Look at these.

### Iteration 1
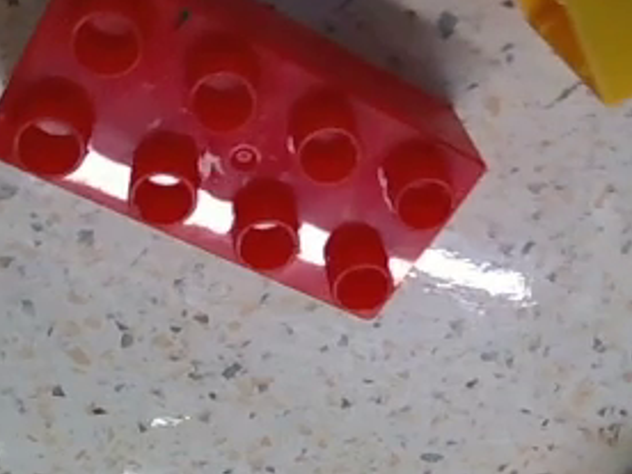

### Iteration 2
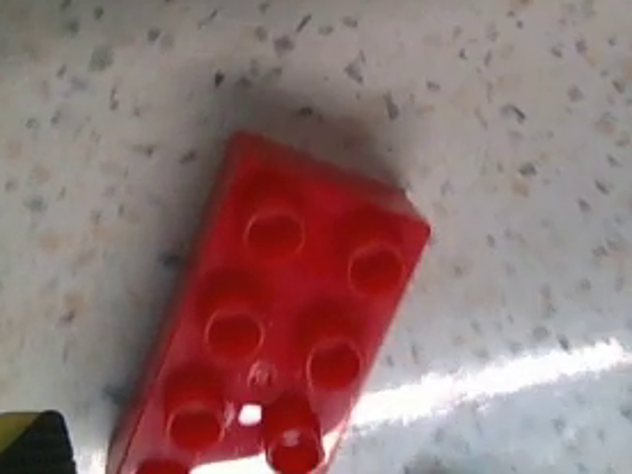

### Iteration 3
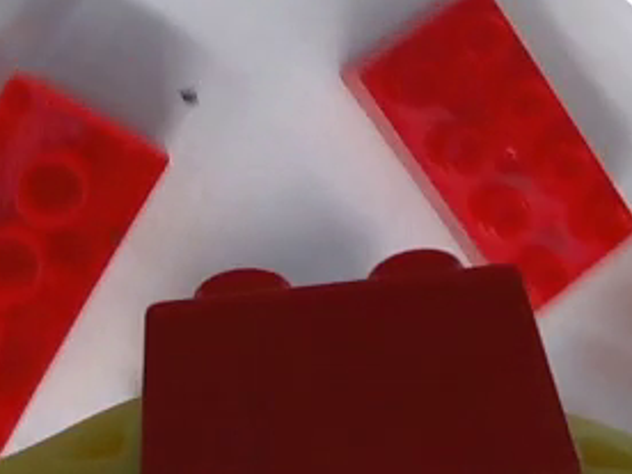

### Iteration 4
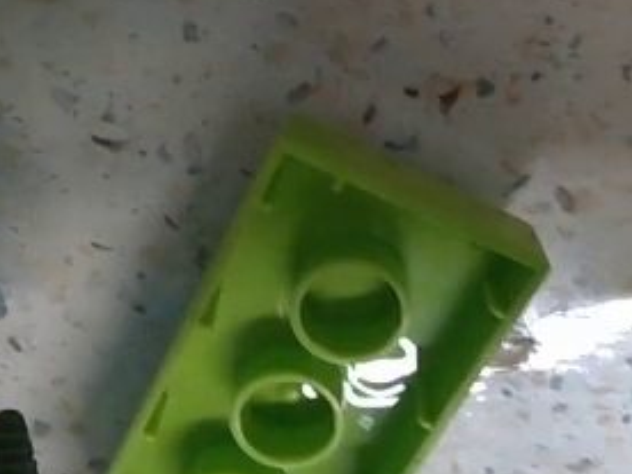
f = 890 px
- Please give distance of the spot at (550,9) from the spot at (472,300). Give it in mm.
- Roughly 33 mm
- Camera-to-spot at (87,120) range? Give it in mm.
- Roughly 102 mm
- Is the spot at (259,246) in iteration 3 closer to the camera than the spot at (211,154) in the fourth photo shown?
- No
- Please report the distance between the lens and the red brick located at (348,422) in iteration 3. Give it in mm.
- Roughly 68 mm
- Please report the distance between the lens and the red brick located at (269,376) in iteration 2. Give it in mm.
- Roughly 140 mm
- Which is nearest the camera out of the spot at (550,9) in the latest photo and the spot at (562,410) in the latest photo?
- The spot at (550,9) in the latest photo
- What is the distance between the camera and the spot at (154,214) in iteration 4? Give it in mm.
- Roughly 107 mm
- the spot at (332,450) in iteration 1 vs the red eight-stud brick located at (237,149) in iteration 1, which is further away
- The spot at (332,450) in iteration 1
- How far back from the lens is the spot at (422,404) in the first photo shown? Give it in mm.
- Roughly 178 mm
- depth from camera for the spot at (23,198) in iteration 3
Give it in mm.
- Roughly 161 mm
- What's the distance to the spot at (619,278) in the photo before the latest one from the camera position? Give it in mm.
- Roughly 204 mm
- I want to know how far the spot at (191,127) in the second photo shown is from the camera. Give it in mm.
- Roughly 146 mm
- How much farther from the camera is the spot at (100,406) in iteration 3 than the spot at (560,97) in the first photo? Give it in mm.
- 50 mm
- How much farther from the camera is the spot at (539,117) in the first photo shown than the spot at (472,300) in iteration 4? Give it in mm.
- 47 mm
